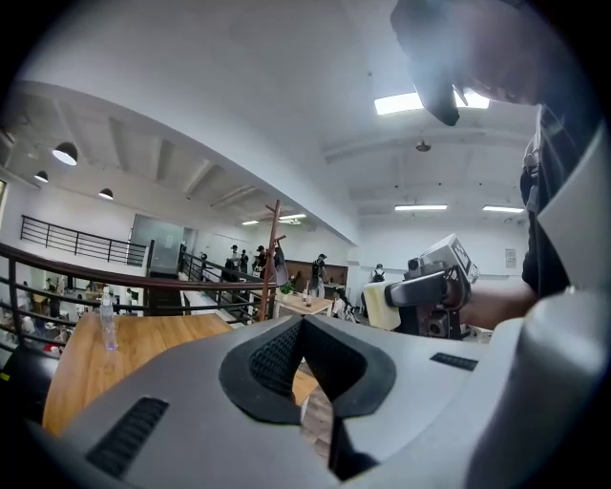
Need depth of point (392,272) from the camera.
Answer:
3.82 metres.
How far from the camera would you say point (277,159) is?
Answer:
Looks like 1.58 metres.
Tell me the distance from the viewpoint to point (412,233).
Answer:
3.67 metres from the camera.
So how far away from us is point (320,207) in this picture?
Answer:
Approximately 2.38 metres.
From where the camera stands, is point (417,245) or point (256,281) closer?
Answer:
Point (256,281) is nearer.
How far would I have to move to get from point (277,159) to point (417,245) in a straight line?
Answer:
Straight line: 4.28 metres.
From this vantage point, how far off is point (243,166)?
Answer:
I'd estimate 1.21 metres.
